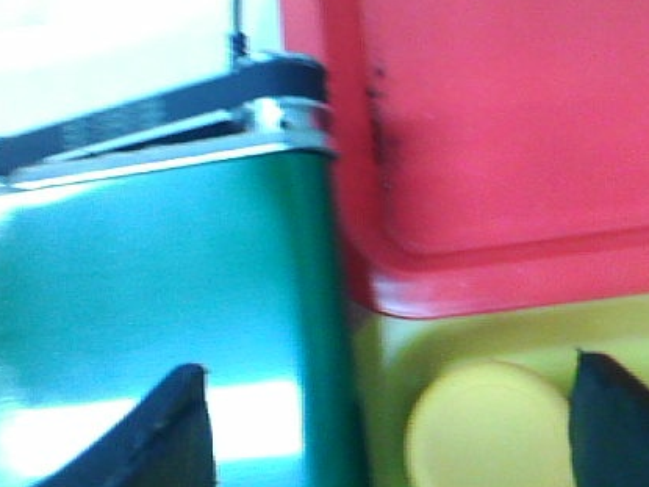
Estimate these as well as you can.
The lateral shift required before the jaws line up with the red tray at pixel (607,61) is 0.072 m to the right.
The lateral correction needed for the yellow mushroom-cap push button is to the right.
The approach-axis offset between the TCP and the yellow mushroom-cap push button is 0.040 m.
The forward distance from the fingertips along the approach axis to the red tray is 0.168 m.
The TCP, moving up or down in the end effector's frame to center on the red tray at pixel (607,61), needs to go 0.025 m up.
